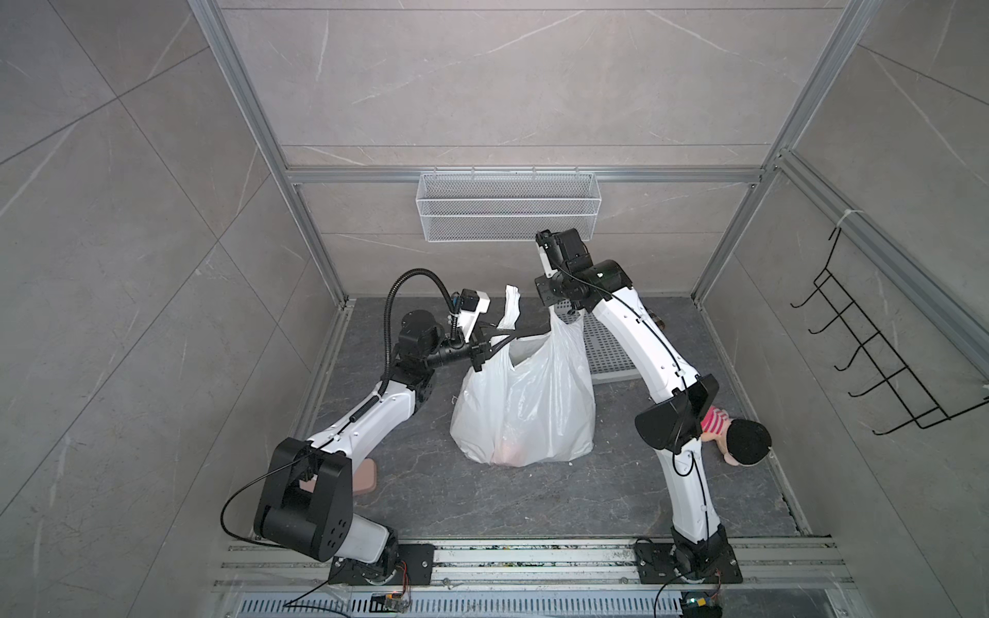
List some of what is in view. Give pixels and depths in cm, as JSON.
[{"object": "white plastic bag", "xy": [529, 400], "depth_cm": 82.0}, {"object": "aluminium mounting rail", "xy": [245, 566], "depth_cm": 76.4}, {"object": "black wire hook rack", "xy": [925, 412], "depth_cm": 59.5}]
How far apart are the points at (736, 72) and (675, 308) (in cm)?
64.3
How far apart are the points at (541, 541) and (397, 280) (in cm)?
61.5
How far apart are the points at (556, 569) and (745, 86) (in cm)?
108.5
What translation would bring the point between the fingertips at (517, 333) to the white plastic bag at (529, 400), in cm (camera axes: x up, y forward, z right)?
-14.8, 8.0, 2.9
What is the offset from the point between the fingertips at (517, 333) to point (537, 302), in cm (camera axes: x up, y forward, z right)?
6.5, 5.0, 4.4
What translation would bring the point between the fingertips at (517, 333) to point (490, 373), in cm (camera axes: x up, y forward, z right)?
-8.1, 2.2, -5.4
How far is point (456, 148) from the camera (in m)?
0.901
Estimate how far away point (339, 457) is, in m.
0.454
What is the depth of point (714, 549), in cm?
65.1
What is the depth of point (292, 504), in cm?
45.2
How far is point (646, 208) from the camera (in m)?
1.029
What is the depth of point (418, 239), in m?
0.964
